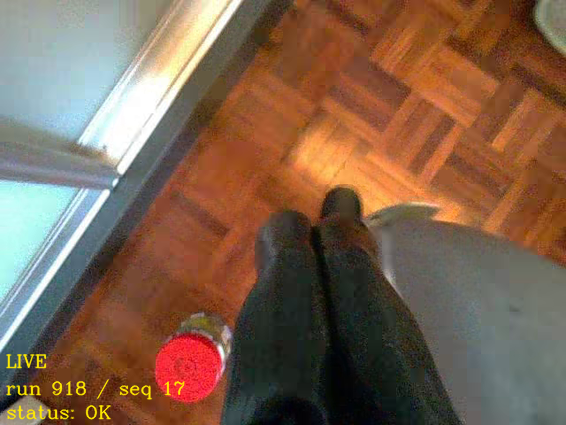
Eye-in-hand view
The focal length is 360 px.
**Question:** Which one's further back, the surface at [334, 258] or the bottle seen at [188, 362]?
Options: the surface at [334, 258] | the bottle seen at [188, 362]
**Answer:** the bottle seen at [188, 362]

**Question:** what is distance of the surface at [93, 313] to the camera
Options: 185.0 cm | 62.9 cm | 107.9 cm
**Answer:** 62.9 cm

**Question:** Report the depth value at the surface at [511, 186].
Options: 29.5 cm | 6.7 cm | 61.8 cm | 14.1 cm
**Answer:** 61.8 cm

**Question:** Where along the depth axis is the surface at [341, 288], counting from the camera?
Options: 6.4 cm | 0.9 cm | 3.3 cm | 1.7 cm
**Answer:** 6.4 cm

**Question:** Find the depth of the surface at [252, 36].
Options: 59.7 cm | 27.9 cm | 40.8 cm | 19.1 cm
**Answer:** 59.7 cm

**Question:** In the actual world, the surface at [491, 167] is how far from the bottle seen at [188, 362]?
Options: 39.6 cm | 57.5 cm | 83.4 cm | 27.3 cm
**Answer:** 57.5 cm

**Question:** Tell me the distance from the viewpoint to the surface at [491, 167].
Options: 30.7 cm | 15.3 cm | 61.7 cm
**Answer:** 61.7 cm

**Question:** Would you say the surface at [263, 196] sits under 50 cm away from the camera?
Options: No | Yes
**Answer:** No

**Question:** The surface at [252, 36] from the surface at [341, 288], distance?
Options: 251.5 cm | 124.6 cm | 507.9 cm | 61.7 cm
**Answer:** 61.7 cm

